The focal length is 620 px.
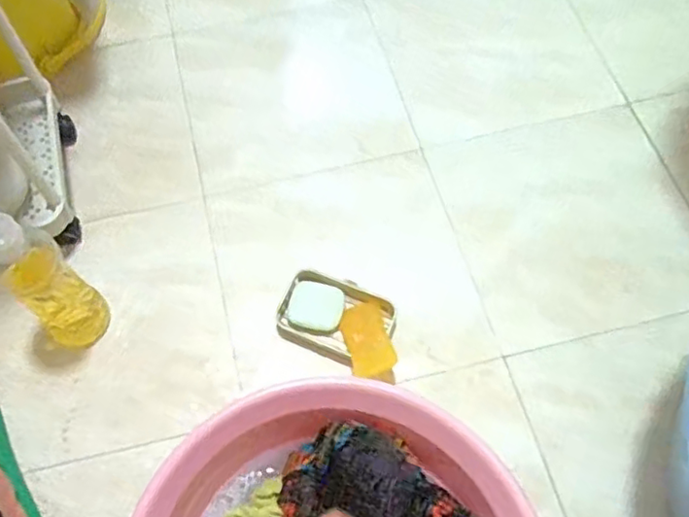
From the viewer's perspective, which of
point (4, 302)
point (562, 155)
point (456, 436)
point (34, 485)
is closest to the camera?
point (456, 436)

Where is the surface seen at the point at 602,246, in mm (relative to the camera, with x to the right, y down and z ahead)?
(310, -15, 777)

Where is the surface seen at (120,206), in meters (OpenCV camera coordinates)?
(-0.294, -0.068, 0.801)

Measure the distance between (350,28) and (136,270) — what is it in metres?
0.50

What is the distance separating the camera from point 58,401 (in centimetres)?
68.7

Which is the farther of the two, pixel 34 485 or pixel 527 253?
pixel 527 253

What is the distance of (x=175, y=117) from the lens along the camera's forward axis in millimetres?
866

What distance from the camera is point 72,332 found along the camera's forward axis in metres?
0.70

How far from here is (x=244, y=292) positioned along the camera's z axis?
2.488ft

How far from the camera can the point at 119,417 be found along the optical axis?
2.258 feet

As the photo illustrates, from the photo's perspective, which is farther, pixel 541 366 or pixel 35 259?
pixel 541 366

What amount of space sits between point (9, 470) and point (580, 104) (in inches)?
34.21

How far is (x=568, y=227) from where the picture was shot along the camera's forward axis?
2.597ft

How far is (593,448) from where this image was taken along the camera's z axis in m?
0.68

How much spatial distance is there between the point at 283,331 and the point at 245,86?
38.6 centimetres

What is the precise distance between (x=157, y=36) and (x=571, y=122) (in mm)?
618

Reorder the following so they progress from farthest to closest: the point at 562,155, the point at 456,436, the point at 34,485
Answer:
the point at 562,155 → the point at 34,485 → the point at 456,436

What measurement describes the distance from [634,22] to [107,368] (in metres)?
0.86

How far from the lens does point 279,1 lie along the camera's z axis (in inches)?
39.39

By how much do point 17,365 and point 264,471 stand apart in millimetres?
326

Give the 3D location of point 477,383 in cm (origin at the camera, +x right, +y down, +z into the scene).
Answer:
(15.1, 14.2, 72.2)

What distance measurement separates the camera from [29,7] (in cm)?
84.0

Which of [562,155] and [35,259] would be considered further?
[562,155]
